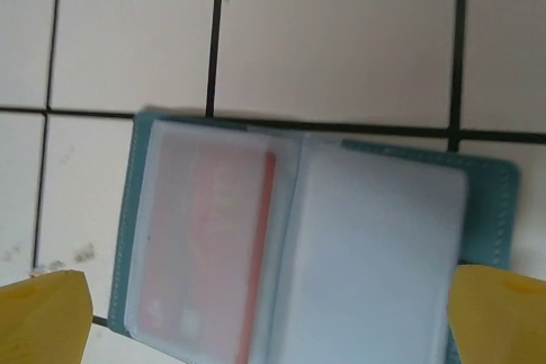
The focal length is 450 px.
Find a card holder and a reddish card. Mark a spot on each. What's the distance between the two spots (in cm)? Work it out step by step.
Card holder: at (314, 259), depth ≈ 16.2 cm
Reddish card: at (209, 259), depth ≈ 18.0 cm
Difference across the image ≈ 4.0 cm
Depth difference = 18.0 - 16.2 = 1.8 cm
Straight-line distance = sqrt(difference across the image^2 + depth difference^2) = sqrt(4.0^2 + 1.8^2) = 4.4 cm
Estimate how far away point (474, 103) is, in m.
0.155
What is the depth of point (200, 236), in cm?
18.2
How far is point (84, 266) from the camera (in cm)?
21.9
